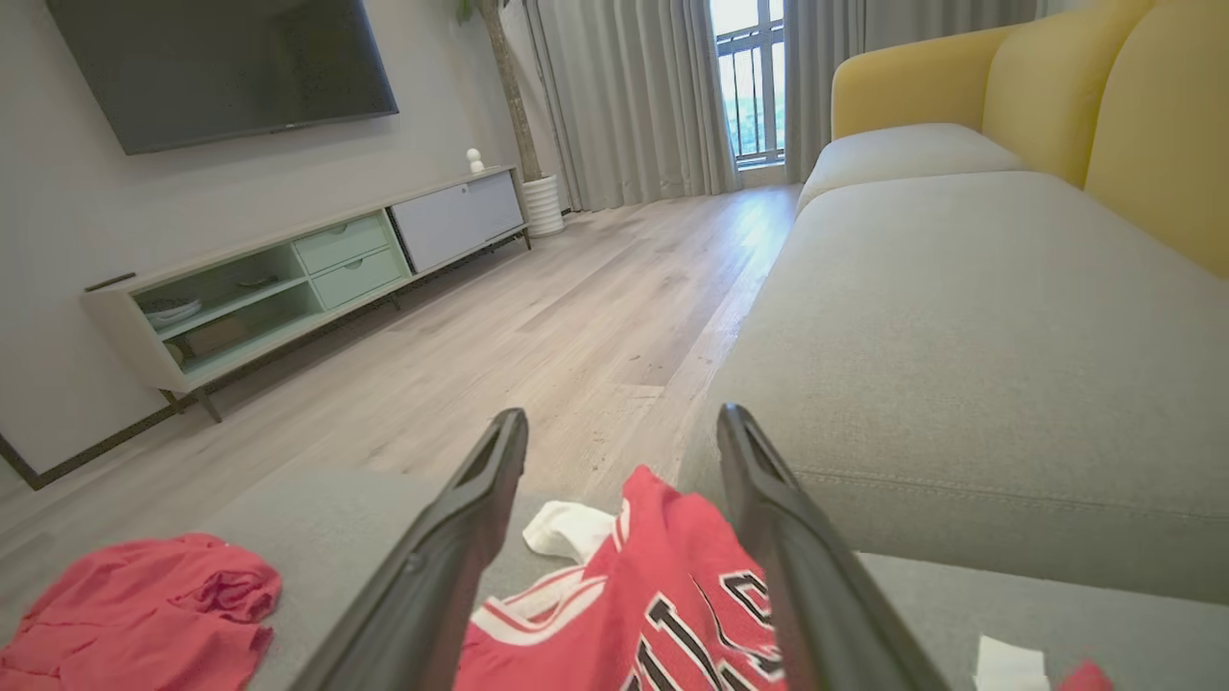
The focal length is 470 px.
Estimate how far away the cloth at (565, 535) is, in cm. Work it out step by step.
Physical span ≈ 4.0 cm
Opposite edges: (560, 556), (574, 503)
Span in the image = √((574 − 560)² + (556 − 503)²) = 55 px
Depth = focal length × physical span / span in the image = 470 × 4.0 / 55 = 34.2 cm
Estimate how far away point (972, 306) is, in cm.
51.4
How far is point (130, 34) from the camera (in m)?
1.440
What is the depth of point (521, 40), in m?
3.187
